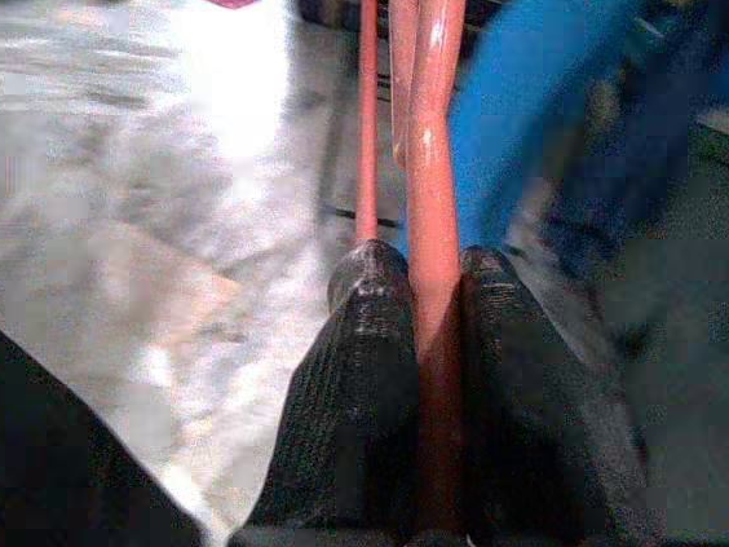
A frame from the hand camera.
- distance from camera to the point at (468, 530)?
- Maybe 6.3 centimeters.
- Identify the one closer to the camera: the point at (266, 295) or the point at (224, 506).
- The point at (224, 506), it seems.
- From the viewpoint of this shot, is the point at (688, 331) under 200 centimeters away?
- yes
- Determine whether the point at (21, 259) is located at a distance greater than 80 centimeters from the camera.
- yes
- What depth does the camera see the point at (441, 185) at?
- 8.4 centimeters or so.
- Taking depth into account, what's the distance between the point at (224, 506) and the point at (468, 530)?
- roughly 81.8 centimeters
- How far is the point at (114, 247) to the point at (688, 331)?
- 109.4 centimeters
